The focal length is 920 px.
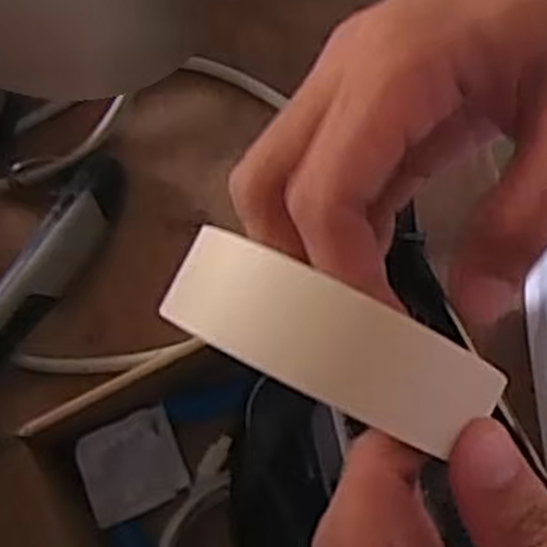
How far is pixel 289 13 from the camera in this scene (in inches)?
21.20

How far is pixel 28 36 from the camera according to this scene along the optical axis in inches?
24.23

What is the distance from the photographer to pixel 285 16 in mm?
539

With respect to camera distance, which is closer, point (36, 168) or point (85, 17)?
point (36, 168)

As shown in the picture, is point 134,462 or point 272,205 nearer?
point 272,205

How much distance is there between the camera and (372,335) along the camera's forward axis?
0.652 feet

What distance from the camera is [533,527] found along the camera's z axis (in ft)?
0.678

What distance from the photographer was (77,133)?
53.5cm

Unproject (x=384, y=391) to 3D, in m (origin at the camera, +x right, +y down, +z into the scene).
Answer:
(0.024, 0.026, 0.199)

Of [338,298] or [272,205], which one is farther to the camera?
[272,205]

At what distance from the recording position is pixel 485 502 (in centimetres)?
21.0

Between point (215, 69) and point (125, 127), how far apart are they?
0.201 ft

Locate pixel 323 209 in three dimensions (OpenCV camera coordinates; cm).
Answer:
(1.3, -1.6, 23.3)

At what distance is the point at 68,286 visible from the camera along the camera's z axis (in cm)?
49.8

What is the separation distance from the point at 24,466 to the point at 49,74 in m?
0.304

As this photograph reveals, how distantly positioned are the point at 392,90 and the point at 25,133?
35.4 centimetres

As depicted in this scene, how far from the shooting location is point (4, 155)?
1.761 ft

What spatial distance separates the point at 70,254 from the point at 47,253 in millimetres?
12

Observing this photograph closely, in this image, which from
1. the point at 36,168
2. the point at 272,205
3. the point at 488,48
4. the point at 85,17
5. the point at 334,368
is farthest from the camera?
the point at 85,17

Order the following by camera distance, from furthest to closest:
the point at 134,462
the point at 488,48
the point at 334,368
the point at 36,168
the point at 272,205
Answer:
the point at 36,168 → the point at 134,462 → the point at 272,205 → the point at 488,48 → the point at 334,368

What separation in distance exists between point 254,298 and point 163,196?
32.1 cm

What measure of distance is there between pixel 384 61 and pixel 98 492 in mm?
304

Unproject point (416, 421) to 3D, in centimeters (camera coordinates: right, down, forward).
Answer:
(3.2, 3.3, 20.3)
